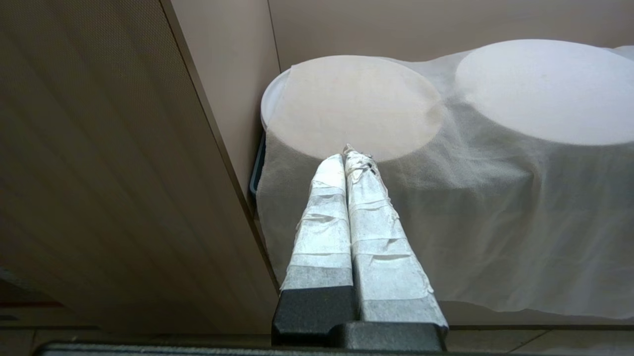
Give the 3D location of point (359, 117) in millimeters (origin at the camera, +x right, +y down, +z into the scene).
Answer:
(54, -81, 408)

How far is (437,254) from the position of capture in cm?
42.9

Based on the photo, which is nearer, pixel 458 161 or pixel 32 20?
pixel 32 20

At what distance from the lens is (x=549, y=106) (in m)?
0.38

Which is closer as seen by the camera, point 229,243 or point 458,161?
point 458,161

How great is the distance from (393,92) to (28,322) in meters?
0.90

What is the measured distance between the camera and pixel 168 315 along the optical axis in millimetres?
613

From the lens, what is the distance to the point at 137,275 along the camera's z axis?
49.4 cm

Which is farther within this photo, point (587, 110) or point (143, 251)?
point (143, 251)

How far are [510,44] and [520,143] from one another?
0.718 feet

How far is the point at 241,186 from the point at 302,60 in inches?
13.80

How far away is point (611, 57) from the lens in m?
0.44

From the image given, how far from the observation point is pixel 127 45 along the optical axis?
0.753 ft

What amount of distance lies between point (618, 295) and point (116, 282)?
2.540 ft

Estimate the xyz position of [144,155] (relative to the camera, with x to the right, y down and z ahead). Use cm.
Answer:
(-16.7, -2.4, 30.9)

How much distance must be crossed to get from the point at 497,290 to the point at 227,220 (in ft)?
1.34

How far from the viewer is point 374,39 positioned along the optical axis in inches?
22.68

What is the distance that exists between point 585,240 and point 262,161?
419 millimetres

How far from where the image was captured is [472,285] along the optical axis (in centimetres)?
47.9

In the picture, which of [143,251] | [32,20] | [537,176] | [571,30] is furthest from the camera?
[571,30]

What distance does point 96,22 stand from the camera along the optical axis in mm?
218

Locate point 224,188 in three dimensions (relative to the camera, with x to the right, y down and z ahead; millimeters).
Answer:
(-99, 8, 339)

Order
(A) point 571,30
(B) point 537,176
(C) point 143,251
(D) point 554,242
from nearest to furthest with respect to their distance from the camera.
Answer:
(B) point 537,176, (D) point 554,242, (C) point 143,251, (A) point 571,30
